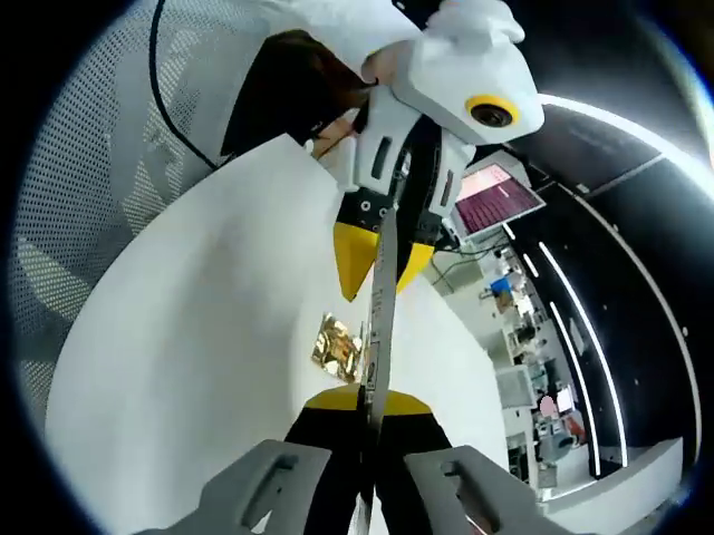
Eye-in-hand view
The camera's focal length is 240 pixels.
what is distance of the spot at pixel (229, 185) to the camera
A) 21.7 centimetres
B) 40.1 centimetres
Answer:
A)
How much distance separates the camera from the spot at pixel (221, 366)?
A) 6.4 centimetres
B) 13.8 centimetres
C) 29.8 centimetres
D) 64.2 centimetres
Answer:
B)
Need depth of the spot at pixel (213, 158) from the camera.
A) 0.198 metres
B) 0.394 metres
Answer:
A)
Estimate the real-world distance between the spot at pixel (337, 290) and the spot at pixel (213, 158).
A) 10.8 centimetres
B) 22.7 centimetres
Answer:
B)
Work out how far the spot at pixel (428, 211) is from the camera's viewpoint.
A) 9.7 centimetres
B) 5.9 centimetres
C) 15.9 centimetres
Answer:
C)
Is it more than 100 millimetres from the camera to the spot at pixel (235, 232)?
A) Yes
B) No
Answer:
A)
